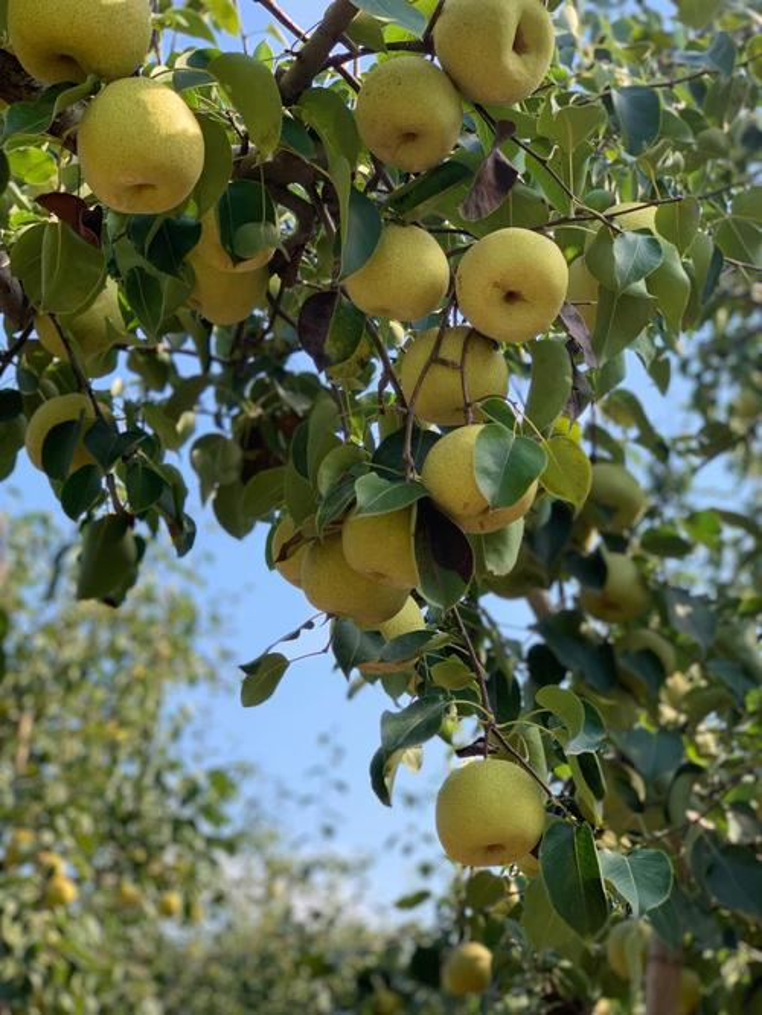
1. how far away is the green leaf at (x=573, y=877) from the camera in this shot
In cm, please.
126 centimetres
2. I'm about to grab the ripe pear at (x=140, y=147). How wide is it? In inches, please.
3 inches
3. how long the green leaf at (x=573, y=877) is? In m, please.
0.07 metres
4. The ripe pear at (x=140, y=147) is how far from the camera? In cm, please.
123 centimetres
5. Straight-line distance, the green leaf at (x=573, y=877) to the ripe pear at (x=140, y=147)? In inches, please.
21 inches
